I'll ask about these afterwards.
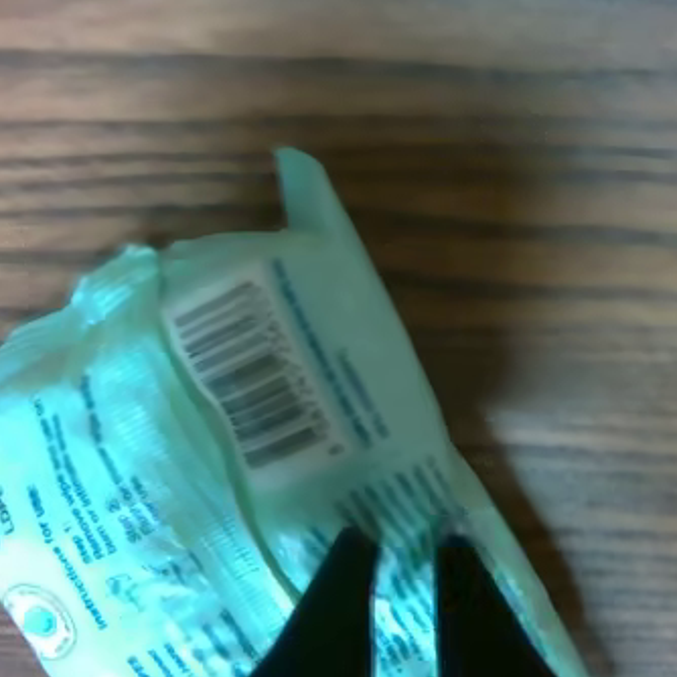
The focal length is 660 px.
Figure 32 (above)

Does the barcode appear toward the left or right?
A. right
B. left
B
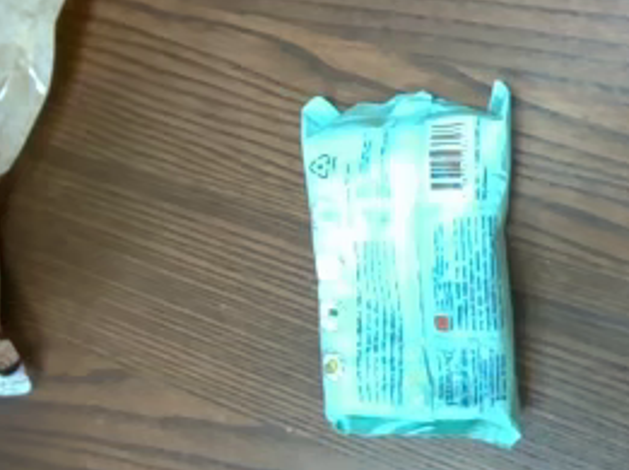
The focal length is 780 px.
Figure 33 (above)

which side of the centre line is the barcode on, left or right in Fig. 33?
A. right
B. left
A
